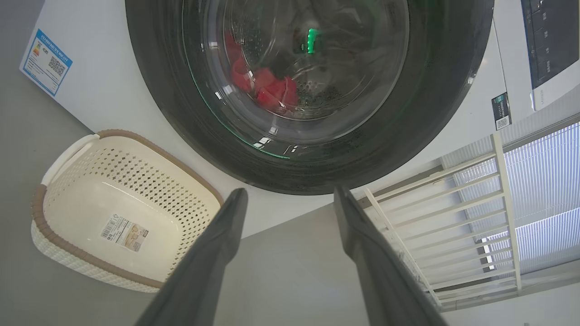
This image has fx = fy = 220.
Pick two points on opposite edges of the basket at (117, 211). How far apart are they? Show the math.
Actual size ~ 23.1 cm
Endpoints: (78, 271), (160, 149)
Apparent size = sqrt((160 - 78)**2 + (271 - 149)**2) = 147 px
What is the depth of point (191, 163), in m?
0.474
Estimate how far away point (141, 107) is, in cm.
40.8
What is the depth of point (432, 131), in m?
0.336
